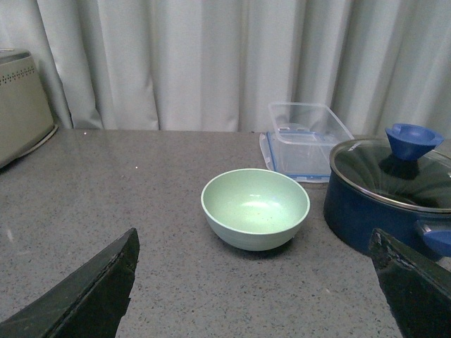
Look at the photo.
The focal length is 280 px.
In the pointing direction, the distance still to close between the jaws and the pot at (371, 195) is eighteen centimetres.
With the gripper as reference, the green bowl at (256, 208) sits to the right.
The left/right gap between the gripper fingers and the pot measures fifteen centimetres right.
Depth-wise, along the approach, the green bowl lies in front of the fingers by twenty-six centimetres.
